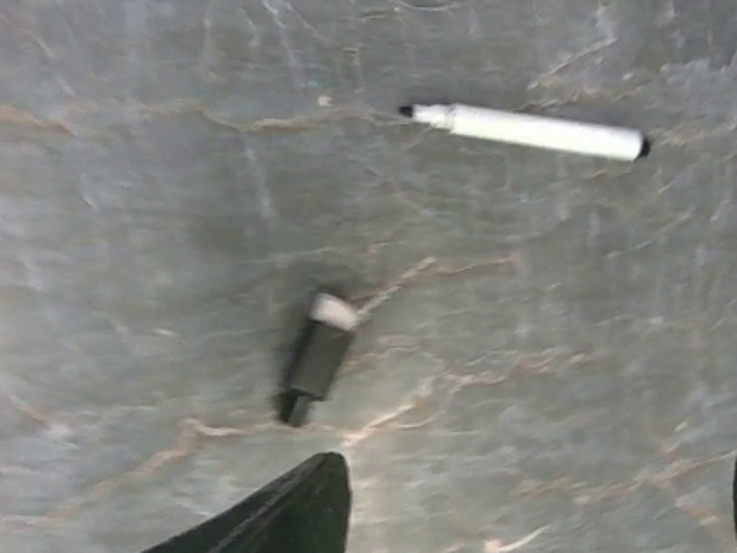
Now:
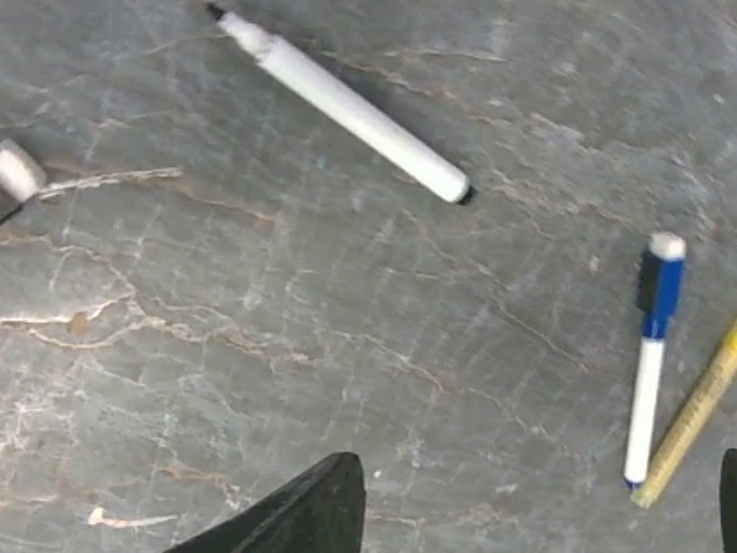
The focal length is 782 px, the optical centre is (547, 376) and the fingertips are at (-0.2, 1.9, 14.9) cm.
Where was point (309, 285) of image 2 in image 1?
[560, 296]
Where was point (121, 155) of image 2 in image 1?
[392, 267]
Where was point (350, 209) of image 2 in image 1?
[561, 222]
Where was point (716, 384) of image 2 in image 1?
out of view
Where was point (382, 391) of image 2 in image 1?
[653, 356]
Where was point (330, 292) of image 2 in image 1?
[577, 294]
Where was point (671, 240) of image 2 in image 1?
out of view
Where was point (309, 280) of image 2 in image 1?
[558, 292]
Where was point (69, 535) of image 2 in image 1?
out of view
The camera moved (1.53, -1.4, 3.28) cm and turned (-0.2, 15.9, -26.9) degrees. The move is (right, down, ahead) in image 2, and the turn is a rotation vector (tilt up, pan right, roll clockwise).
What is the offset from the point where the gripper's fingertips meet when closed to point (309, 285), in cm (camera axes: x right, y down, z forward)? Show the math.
In image 1: (560, 296)
Lens distortion: small
With the camera's turn undone = (560, 296) rotated by (0.2, -15.9, 26.9) degrees = (384, 255)
Parallax in x = 384 − 309 = 75 px
Pixels from centre = 384 − 547 = -163 px
Depth = (focal length × move right − pixels from centre × move ahead) ÷ parallax = (782 × 1.53 − (-163) × 3.28) ÷ 75 = (1196.46 − (-534.64)) ÷ 75 = 1731.1 ÷ 75 = 23.1 cm
Right of the camera = (x − centre x) × depth ÷ focal length = (309 − 547) × 23.1 ÷ 782 = -7.0 cm
Down from the camera = (y − centre y) × depth ÷ focal length = (285 − 376) × 23.1 ÷ 782 = -2.7 cm
Offset = (right, down, depth) − fingertips = (-7.0, -2.7, 23.1) − (-0.2, 1.9, 14.9) = (-6.8, -4.6, 8.2) cm
Between the fingers? no
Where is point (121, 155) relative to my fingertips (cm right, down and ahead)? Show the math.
In image 1: (392, 267)
Lens distortion: small
With the camera's turn undone = (392, 267) rotated by (0.2, -15.9, 26.9) degrees = (232, 138)
Parallax in x = 232 − 121 = 111 px
Pixels from centre = 232 − 547 = -315 px
Depth = (focal length × move right − pixels from centre × move ahead) ÷ parallax = (782 × 1.53 − (-315) × 3.28) ÷ 111 = (1196.46 − (-1033.2)) ÷ 111 = 2229.66 ÷ 111 = 20.1 cm
Right of the camera ≈ -11.1 cm
Down from the camera ≈ -5.8 cm
Offset = (right, down, depth) − fingertips = (-11.1, -5.8, 20.1) − (-0.2, 1.9, 14.9) = (-10.9, -7.7, 5.2) cm
Between the fingers? no
